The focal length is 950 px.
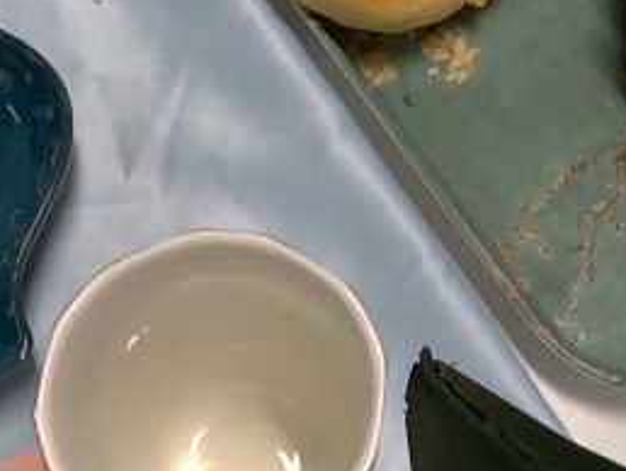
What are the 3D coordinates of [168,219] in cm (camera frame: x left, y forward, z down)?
(5.6, 36.2, -0.6)

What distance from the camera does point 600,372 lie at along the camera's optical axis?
316mm

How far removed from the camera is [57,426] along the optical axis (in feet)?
0.722

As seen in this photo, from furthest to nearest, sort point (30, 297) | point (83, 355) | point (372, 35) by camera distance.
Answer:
point (372, 35) → point (30, 297) → point (83, 355)

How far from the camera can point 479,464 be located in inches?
4.63

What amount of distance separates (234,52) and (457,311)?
0.459ft

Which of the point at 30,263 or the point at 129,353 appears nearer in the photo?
the point at 129,353

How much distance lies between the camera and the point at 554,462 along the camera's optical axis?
0.105 meters

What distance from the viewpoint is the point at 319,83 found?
37.7 centimetres

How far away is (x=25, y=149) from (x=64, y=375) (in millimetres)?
146

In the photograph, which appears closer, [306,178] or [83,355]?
[83,355]

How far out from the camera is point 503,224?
0.355m

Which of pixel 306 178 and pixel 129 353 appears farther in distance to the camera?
pixel 306 178

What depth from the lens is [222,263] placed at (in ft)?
0.789

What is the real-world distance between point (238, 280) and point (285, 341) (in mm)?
27

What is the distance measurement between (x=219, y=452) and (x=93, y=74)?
17.2cm

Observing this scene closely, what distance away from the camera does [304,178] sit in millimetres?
363

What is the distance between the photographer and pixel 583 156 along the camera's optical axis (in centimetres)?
36.4

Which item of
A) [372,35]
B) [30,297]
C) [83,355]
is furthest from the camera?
[372,35]

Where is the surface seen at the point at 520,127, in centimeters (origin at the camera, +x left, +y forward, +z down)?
(-7.6, 37.0, -4.0)

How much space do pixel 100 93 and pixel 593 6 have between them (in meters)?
0.199

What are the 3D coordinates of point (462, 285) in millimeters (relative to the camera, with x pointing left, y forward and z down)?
(-51, 341, 18)

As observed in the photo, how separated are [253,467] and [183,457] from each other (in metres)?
0.024
